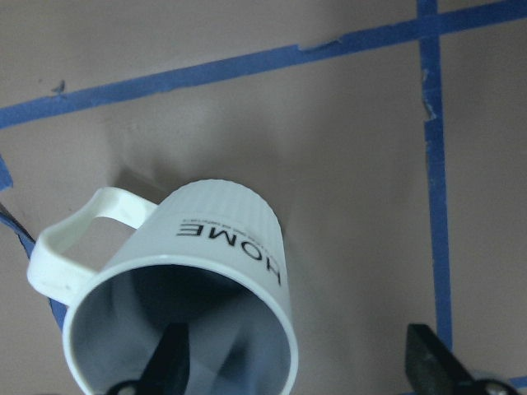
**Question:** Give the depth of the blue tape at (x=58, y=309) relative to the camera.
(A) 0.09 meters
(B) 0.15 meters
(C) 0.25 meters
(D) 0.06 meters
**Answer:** C

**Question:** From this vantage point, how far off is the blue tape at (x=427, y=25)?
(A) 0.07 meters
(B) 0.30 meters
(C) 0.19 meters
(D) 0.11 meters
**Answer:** C

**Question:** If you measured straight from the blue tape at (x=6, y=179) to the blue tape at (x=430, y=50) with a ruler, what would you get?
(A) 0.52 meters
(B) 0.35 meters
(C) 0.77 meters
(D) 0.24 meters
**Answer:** D

